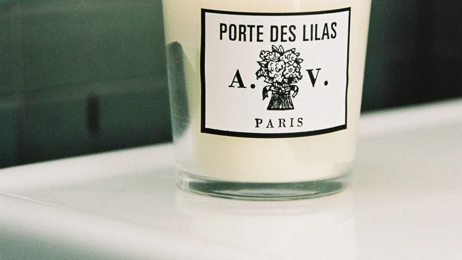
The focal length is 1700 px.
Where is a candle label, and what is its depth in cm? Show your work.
Pixel: (274, 73)
Edges: (200, 78), (347, 66)
Size in the image = √((347 - 200)² + (78 - 66)²) = 147 px
Actual size ≈ 5.3 cm
Distance from the camera = focal length × actual size / size in the image = 1700 × 5.3 / 147 = 61.3 cm
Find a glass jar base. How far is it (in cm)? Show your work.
Pixel: (261, 188)
Edges: (178, 186), (343, 188)
Size in the image = √((343 - 178)² + (188 - 186)²) = 165 px
Actual size ≈ 6.0 cm
Distance from the camera = focal length × actual size / size in the image = 1700 × 6.0 / 165 = 61.8 cm
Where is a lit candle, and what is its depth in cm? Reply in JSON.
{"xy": [266, 64], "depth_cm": 61.0}
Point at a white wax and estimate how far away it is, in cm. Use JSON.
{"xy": [264, 0], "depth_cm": 60.5}
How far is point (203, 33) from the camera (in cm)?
61.4
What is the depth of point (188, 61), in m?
0.62
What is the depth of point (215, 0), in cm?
60.9
